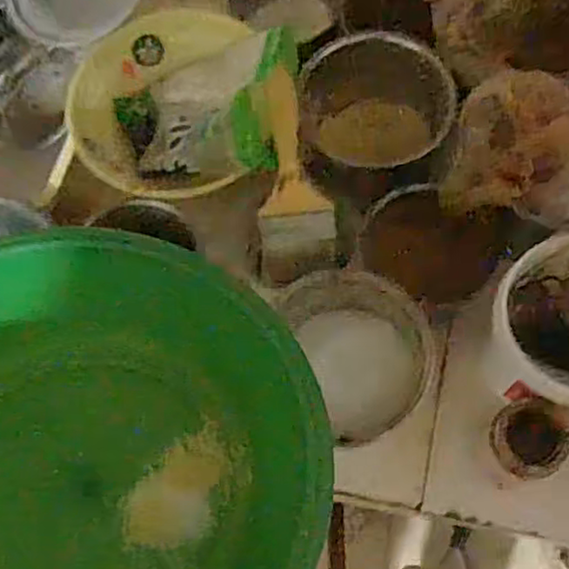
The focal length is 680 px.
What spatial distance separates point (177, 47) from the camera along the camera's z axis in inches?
27.00

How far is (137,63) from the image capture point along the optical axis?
26.62 inches

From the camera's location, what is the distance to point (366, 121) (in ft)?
1.97

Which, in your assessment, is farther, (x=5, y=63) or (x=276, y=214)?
(x=5, y=63)

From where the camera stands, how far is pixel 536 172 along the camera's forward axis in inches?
22.06

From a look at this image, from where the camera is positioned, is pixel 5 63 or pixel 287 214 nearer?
pixel 287 214

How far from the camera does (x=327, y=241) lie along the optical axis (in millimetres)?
603

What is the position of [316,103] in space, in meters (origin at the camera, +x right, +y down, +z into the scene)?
(0.029, -0.155, 0.604)

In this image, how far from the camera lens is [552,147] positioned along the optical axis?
55.8 centimetres

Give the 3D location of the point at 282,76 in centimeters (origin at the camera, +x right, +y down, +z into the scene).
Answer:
(0.0, -17.2, 58.6)

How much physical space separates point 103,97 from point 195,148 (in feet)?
0.44

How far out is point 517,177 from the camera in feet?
1.85

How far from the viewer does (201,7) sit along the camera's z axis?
691 millimetres

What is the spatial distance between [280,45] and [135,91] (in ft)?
0.55

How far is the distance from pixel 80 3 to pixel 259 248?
1.102 ft

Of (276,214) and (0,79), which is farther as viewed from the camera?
(0,79)

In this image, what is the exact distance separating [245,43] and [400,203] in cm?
23.8

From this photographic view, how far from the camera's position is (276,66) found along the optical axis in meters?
0.58

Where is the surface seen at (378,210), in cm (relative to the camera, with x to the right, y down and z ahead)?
(8.4, -6.4, 60.0)

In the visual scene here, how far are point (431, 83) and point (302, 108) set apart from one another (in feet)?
0.37

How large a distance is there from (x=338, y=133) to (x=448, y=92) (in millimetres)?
101
